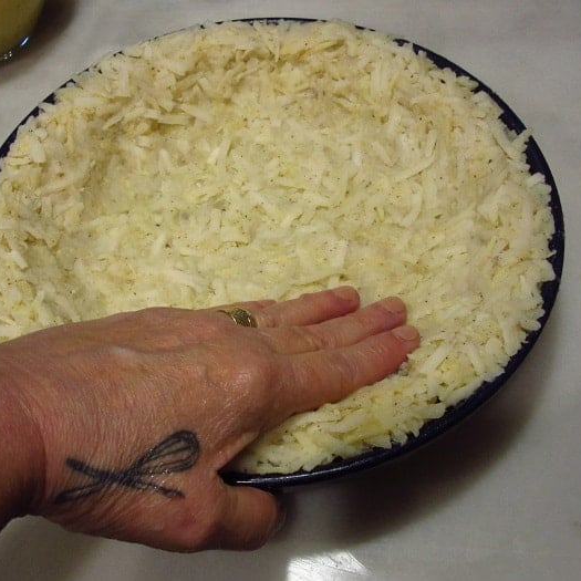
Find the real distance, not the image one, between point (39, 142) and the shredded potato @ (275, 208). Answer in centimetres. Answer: It's about 10.3 cm.
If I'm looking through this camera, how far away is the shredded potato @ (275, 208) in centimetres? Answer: Depth: 44.7 cm.
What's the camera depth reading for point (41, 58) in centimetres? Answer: Maybe 55.7 cm.
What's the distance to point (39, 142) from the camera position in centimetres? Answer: Depth: 41.9 cm.
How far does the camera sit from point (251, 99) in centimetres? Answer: I'd estimate 47.4 cm.
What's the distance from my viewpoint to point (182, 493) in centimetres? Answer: The camera is 30.3 cm from point (182, 493).
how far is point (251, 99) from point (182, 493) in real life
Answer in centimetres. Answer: Somewhere around 22.6 cm.
